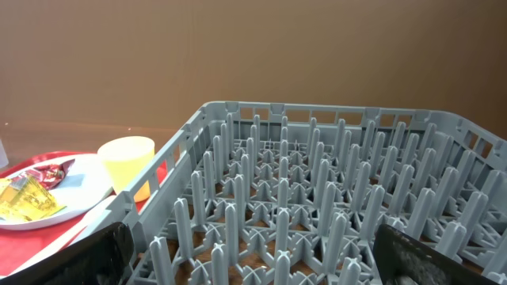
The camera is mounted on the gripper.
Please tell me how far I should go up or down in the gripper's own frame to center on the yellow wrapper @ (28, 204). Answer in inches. Down: 6.0 inches.
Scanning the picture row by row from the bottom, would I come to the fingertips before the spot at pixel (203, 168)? Yes.
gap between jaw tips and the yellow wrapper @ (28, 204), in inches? 15.7 inches.
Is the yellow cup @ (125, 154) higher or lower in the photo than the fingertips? Higher.
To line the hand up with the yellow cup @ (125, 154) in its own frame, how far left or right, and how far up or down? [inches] Left: 7.4 inches / down: 4.1 inches.
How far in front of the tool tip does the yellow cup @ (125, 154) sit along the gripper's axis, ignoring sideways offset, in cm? 26.6 centimeters.
